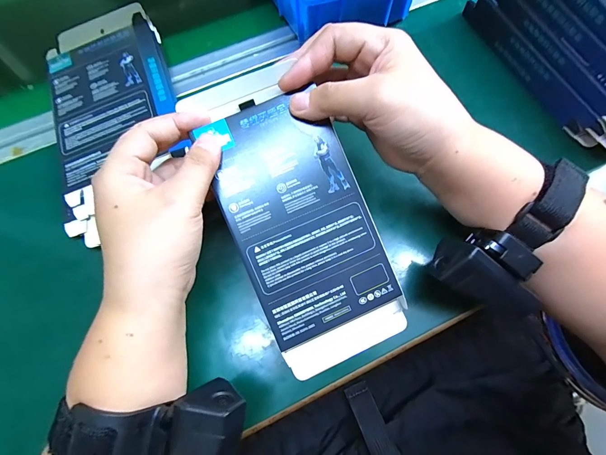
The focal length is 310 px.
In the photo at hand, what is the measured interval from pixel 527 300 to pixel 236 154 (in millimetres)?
217

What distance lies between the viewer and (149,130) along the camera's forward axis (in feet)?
0.647

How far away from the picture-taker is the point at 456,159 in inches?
7.69

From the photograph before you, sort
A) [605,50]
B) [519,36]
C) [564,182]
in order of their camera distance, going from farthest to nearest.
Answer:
[519,36]
[605,50]
[564,182]

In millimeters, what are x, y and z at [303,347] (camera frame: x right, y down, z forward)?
(0, 88, 231)

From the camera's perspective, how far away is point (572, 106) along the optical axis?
0.279 metres

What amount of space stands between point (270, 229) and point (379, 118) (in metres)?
0.100

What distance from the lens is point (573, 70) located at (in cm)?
26.5

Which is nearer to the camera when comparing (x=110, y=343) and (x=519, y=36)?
(x=110, y=343)

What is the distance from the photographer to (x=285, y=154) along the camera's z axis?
8.65 inches

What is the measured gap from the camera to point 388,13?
0.322 m

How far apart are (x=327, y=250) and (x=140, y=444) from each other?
152mm

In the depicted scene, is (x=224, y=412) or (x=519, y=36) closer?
(x=224, y=412)

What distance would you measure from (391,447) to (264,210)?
24.2cm

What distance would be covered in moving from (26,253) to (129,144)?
30.7 centimetres

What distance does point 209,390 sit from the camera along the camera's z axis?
17.1cm

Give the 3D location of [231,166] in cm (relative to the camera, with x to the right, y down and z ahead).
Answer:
(-5.0, -4.3, 21.8)

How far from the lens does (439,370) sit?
0.329m

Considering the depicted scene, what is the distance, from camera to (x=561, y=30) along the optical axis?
263mm

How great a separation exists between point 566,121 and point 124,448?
0.417 meters

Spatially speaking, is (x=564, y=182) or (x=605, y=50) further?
(x=605, y=50)

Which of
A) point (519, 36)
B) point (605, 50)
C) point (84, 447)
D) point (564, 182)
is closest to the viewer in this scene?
point (84, 447)

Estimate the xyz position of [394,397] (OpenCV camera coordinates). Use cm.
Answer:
(9.4, 17.5, 32.1)
